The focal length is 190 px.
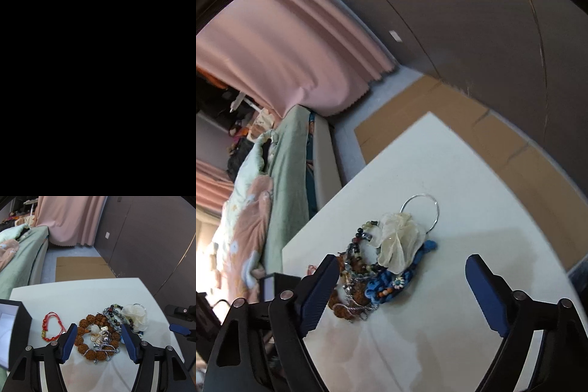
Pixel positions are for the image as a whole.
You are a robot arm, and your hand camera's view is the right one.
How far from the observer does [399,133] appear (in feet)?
3.264

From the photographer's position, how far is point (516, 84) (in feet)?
1.360

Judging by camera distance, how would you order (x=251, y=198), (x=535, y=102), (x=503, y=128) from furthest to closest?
(x=503, y=128) > (x=251, y=198) > (x=535, y=102)

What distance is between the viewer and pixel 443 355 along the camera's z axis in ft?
0.425

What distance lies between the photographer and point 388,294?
0.567 feet

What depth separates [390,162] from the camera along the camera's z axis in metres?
0.274

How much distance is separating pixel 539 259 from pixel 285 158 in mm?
861

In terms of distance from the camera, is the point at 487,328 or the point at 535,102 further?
the point at 535,102

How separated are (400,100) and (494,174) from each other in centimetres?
114.7

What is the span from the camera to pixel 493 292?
6.5 cm

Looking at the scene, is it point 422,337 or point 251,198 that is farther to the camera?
point 251,198

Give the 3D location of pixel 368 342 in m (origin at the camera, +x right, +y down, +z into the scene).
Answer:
(-0.033, 0.185, 0.181)

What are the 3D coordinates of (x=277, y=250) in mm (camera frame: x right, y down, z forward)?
(-311, 141, 418)

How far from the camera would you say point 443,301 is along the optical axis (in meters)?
0.157

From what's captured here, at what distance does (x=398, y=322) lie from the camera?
17.4 centimetres

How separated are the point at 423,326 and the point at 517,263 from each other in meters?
0.113

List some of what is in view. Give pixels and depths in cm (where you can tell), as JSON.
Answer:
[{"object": "blue cord bracelet", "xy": [394, 283]}, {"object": "hoop", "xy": [420, 211]}, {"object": "flower", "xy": [400, 238], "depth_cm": 17.7}]

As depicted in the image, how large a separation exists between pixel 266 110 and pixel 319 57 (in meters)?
0.677
